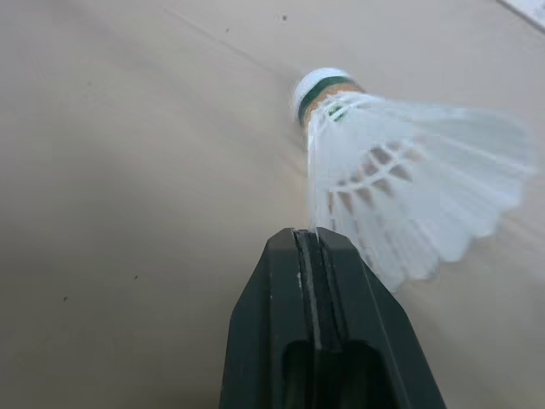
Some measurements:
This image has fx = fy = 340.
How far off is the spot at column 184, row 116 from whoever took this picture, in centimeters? I'd estimate 11.6 centimeters.
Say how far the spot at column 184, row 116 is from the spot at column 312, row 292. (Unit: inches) Roughly 3.1 inches in a straight line.
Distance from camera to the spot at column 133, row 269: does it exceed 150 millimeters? no
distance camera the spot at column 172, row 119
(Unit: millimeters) It's about 115 millimeters away.
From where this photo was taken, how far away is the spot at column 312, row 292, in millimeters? Estimated at 65 millimeters.
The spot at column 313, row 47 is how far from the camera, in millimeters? About 157 millimeters.
